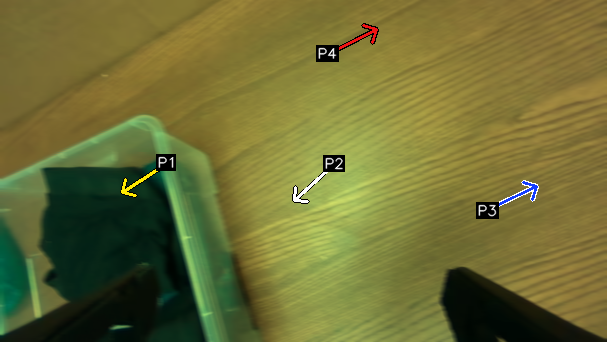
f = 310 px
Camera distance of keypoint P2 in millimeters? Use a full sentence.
Keypoint P2 has a depth from the camera of 444 millimeters.
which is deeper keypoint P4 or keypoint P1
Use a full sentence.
As for keypoint P4 and keypoint P1, the farther away is keypoint P4.
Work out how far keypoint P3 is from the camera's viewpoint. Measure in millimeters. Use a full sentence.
Keypoint P3 lies at roughly 375 millimeters from the camera.
